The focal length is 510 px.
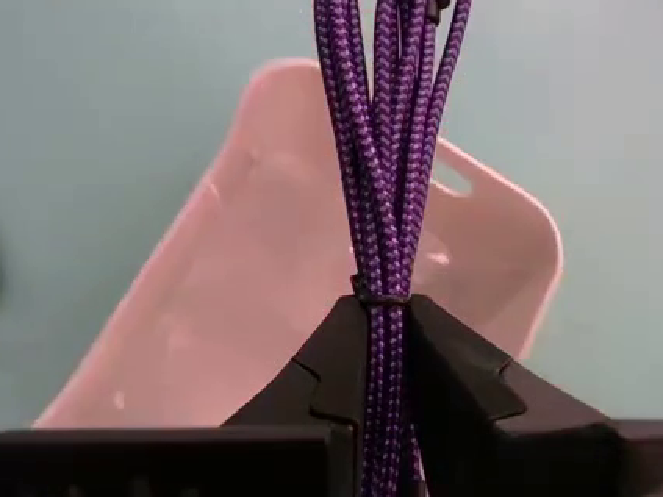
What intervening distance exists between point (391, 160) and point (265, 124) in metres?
0.15

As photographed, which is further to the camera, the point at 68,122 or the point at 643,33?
the point at 643,33

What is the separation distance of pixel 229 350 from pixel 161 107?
0.12 m

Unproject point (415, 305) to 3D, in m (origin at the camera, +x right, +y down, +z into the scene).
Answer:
(0.016, 0.011, 0.098)

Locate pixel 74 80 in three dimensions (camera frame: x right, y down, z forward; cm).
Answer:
(-12.6, -8.2, 24.9)

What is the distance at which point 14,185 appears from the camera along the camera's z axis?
0.781 feet

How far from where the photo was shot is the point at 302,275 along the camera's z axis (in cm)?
25.0

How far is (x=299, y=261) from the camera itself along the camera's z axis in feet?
0.82

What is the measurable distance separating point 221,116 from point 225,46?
3.9cm

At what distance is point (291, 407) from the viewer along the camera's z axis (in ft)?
0.20

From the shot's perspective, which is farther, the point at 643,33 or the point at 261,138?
the point at 643,33

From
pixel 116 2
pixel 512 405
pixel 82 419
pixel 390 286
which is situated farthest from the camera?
pixel 116 2

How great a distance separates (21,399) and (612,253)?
30.3cm

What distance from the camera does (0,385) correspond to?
0.749 ft

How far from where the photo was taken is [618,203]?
10.85 inches

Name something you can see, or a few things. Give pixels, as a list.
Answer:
- dark navy cable (388, 132)

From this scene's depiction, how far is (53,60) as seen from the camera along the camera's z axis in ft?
0.82

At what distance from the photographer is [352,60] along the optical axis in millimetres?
94
